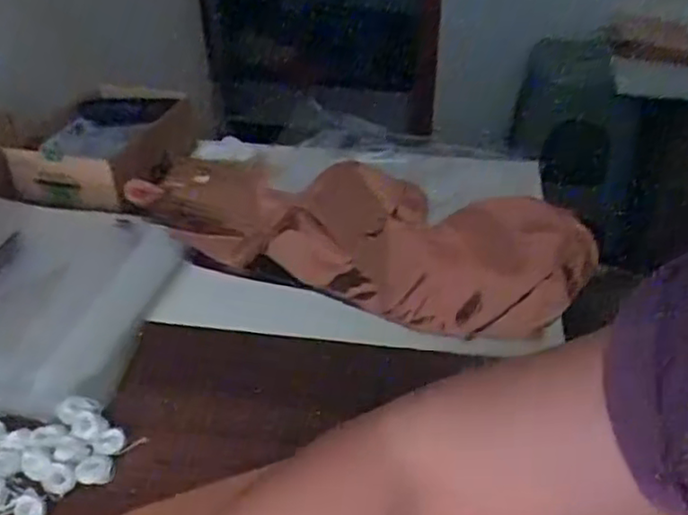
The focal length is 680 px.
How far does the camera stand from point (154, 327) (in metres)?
0.573

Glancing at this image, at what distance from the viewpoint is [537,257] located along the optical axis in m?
0.679

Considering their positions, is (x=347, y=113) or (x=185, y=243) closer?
(x=185, y=243)

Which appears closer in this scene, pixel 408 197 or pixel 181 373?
pixel 181 373

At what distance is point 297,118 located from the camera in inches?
33.54

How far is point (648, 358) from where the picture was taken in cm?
28.8

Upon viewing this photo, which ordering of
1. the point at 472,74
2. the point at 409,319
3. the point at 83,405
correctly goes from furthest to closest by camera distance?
1. the point at 472,74
2. the point at 409,319
3. the point at 83,405

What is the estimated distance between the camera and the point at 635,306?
0.296 meters

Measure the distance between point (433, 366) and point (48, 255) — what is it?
356 mm

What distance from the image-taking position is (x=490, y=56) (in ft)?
2.384

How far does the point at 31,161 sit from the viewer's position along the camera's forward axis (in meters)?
0.701

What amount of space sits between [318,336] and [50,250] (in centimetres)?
25.7

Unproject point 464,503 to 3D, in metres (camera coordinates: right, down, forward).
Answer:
(0.059, 0.120, 0.330)

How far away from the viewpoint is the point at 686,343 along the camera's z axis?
283 millimetres

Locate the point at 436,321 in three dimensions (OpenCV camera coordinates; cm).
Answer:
(8.1, 5.6, 59.8)

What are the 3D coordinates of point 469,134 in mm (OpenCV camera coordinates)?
(155, -153, 845)

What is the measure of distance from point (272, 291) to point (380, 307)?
10.0 cm

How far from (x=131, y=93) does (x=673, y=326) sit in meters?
0.701

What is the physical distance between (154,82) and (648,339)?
0.645 metres

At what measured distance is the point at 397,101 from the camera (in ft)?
2.643

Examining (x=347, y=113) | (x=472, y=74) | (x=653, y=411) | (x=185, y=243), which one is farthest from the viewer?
(x=347, y=113)

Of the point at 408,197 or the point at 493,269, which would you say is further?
the point at 408,197

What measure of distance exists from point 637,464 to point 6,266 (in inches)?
20.84
